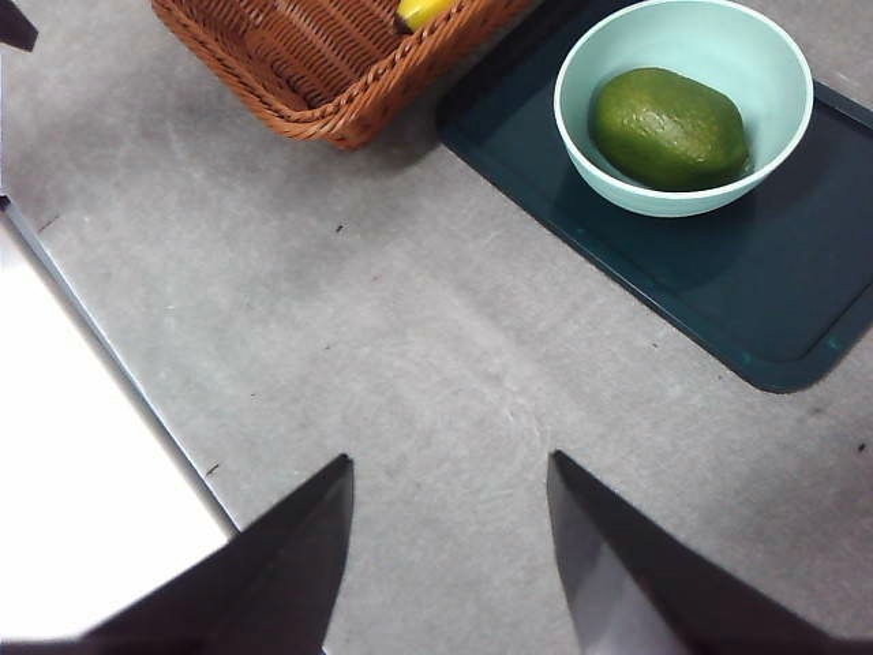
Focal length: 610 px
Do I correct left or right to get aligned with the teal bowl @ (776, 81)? right
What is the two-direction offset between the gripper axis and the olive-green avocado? 10.8 cm to the right, then 5.3 cm up
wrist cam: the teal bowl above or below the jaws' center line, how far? 7.4 cm up
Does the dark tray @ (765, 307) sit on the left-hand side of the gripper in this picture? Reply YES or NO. NO
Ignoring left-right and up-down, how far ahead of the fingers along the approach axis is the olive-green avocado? about 21.6 cm
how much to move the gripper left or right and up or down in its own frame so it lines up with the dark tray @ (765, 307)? 16.1 cm to the right, then 3.3 cm down
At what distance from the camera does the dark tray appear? about 31.4 cm
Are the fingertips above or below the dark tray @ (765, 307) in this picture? below
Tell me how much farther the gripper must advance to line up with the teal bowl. about 22.9 cm
